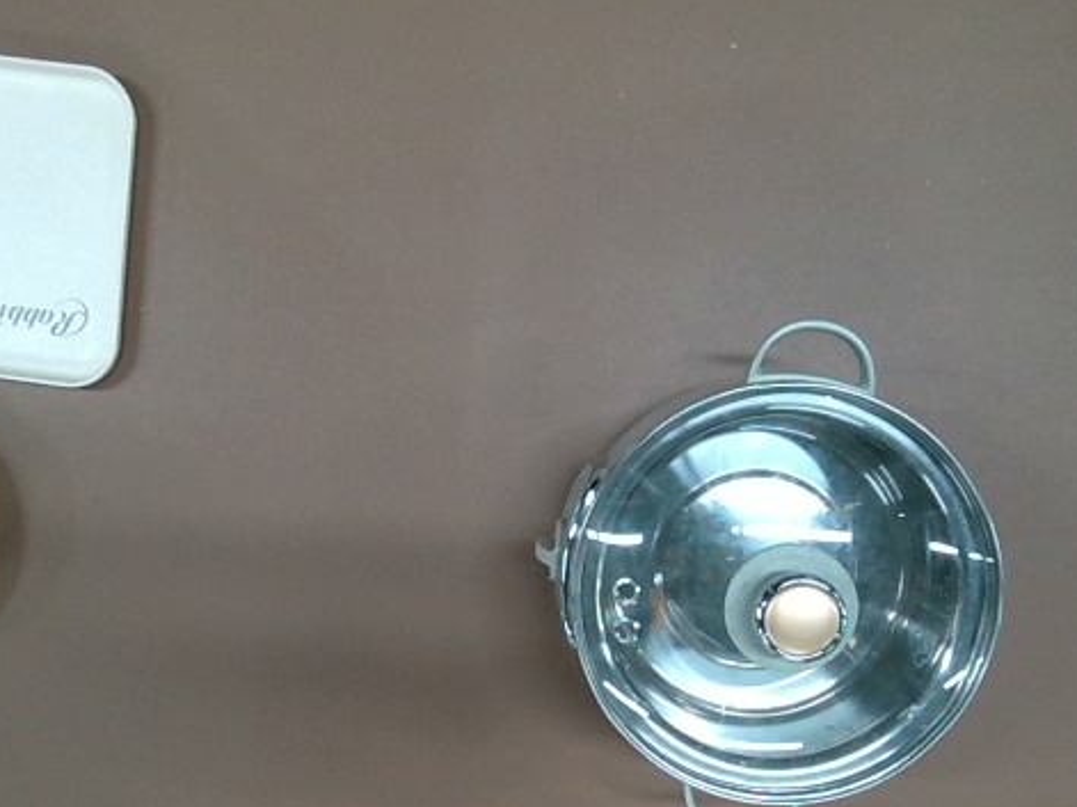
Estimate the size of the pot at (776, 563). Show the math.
Physical size ~ 23.9 cm
Opposite edges: (602, 708), (962, 469)
Size in pixels = sqrt((962 - 602)**2 + (708 - 469)**2) = 432 px
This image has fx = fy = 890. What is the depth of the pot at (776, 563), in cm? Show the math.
Distance = focal length * physical size / size in pixels = 890 * 23.9 / 432 = 49.2 cm
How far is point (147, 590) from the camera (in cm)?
65.2
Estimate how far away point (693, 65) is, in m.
0.593
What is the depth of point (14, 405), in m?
0.642
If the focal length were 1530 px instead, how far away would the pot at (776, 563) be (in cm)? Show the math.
Distance = focal length * physical size / size in pixels = 1530 * 23.9 / 432 = 84.6 cm
